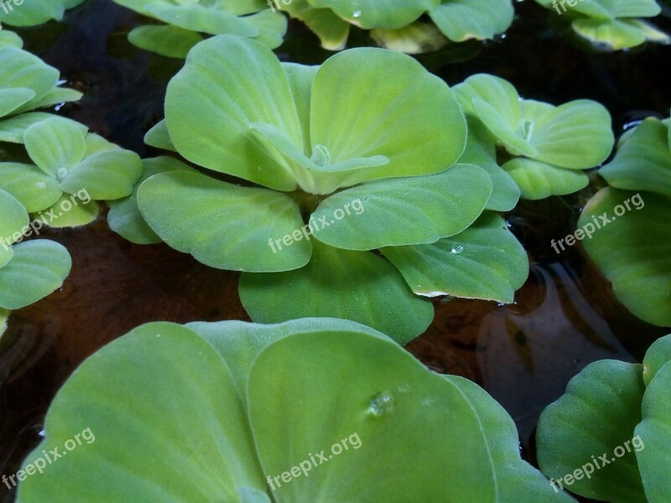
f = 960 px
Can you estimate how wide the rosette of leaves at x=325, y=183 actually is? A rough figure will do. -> Just about 0.12 m.
